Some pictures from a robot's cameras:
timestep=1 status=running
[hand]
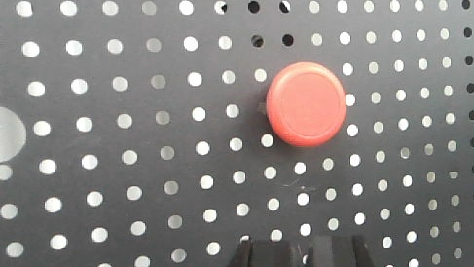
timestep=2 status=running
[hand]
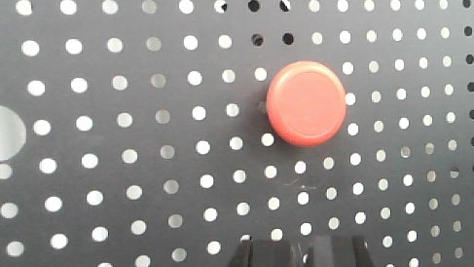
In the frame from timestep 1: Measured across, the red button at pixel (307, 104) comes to 3.8 cm.
